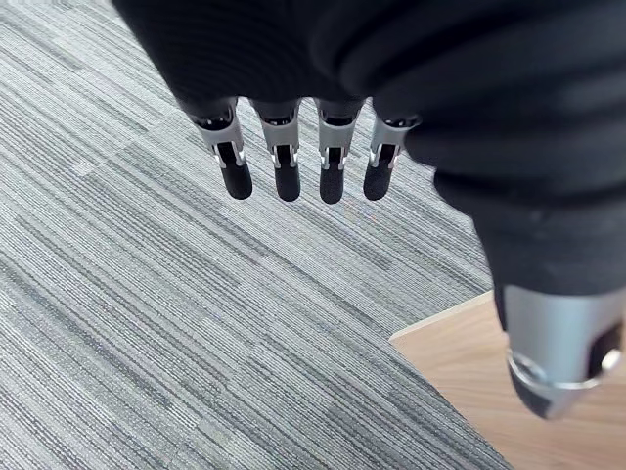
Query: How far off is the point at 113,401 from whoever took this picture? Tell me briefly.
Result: Roughly 42.3 cm from the viewpoint.
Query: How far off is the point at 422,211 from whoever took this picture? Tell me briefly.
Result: Roughly 67.6 cm from the viewpoint.
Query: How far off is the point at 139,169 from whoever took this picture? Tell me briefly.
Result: Roughly 59.5 cm from the viewpoint.
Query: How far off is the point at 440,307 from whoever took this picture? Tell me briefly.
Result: Roughly 58.0 cm from the viewpoint.
